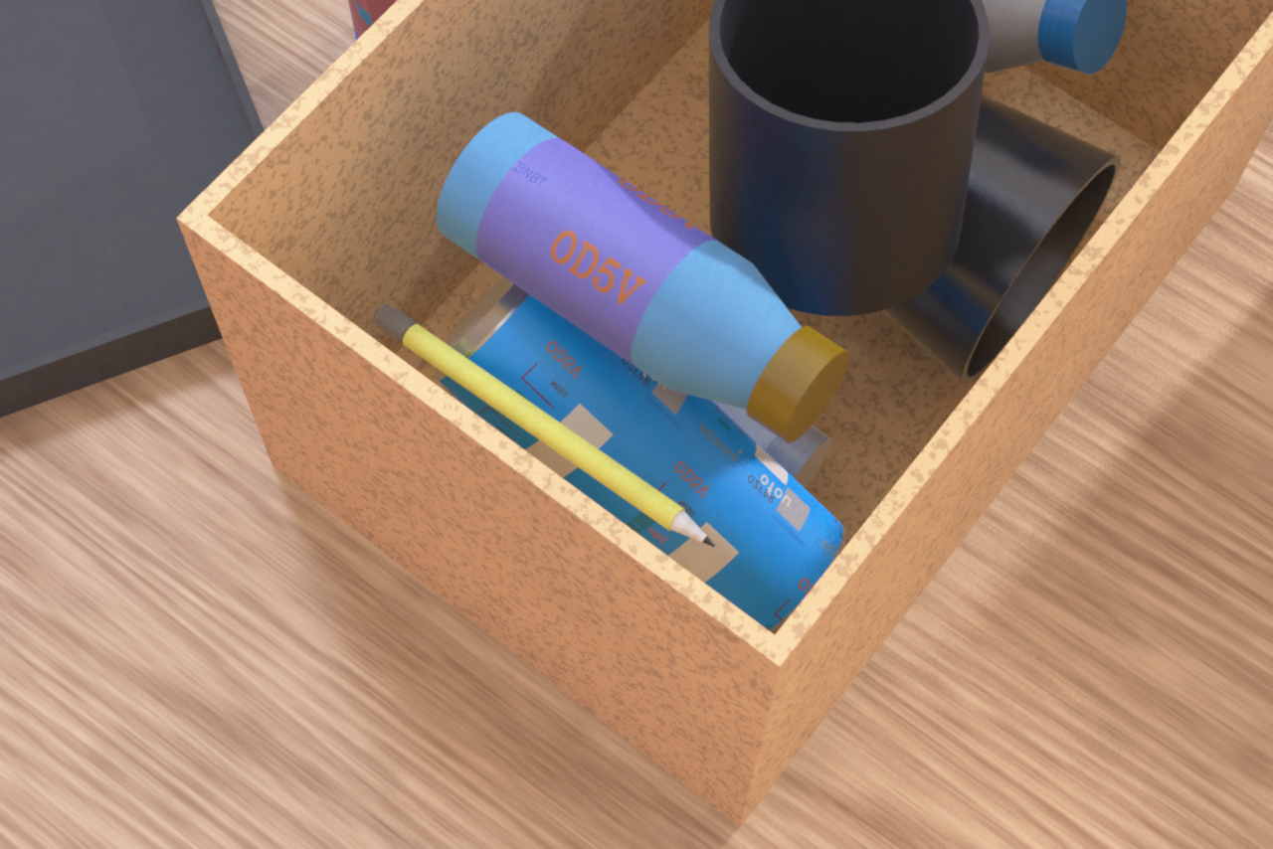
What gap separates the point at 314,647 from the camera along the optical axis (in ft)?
2.22

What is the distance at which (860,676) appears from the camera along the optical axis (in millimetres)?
674

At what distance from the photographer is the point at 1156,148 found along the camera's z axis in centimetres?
75.4

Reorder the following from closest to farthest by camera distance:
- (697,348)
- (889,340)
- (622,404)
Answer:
(697,348) < (622,404) < (889,340)

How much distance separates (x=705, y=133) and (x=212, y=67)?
18.5 centimetres

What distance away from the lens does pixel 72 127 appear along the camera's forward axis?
29.64 inches

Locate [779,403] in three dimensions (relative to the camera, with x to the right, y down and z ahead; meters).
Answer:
(0.038, -0.006, 0.552)

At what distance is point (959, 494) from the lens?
60.0 centimetres

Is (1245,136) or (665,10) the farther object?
(665,10)

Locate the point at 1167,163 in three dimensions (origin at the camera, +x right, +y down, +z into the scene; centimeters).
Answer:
(14.4, -7.1, 55.7)

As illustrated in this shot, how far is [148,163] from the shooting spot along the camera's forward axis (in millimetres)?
747

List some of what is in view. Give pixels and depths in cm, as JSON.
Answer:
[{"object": "bottle", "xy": [636, 276], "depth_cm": 55.9}]

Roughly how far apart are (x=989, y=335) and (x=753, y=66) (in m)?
0.15

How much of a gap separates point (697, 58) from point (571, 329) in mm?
201

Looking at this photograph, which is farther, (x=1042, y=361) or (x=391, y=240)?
(x=391, y=240)

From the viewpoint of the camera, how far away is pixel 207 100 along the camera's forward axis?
0.76 m

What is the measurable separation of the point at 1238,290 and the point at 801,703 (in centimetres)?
25.8

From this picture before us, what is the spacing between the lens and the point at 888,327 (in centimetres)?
72.3
